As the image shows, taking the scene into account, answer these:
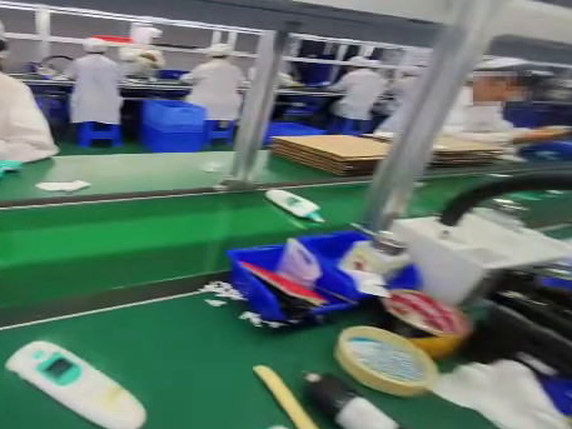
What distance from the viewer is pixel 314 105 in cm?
520.3

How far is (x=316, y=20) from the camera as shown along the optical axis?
0.69 meters

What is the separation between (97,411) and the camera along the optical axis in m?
0.31

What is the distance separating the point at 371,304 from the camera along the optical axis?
0.57m

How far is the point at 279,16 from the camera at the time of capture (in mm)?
643

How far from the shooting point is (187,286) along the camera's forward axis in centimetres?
50.7

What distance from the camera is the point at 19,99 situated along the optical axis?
80.7 centimetres
